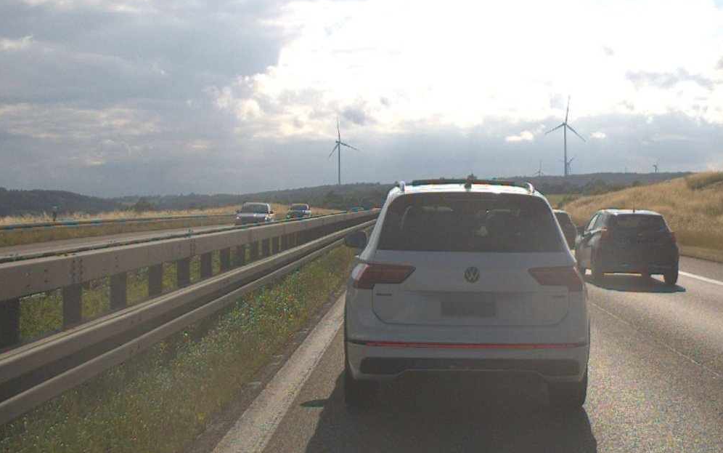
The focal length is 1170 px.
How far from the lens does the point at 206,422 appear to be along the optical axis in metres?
8.21

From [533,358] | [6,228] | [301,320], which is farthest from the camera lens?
[6,228]

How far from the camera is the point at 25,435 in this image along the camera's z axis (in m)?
6.02

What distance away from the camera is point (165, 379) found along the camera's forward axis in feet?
29.5

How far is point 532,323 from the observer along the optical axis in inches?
311

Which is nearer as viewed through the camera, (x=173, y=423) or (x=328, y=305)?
(x=173, y=423)

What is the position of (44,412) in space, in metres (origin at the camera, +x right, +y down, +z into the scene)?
(-1.75, 0.98, 6.68)

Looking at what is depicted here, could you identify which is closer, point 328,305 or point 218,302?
point 218,302

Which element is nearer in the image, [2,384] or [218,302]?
[2,384]

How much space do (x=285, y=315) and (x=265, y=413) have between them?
5.80 m

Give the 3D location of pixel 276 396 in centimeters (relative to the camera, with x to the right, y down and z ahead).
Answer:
(-66, 127, 931)

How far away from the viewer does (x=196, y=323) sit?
10723mm

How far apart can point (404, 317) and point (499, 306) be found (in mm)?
641

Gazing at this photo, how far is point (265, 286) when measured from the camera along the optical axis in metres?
16.1

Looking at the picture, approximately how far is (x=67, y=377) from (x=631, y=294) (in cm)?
1506

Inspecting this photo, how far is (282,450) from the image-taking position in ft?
24.7

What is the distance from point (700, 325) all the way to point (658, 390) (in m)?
5.58

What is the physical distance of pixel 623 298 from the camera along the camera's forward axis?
1939 cm

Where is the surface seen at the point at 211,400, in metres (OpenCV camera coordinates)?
(-1.14, 1.26, 9.08)

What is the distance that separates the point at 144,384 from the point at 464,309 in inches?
89.2

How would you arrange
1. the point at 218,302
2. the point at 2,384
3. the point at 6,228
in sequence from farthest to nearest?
the point at 6,228 → the point at 218,302 → the point at 2,384

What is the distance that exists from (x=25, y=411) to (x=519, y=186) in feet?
12.4

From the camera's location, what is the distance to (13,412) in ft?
19.5
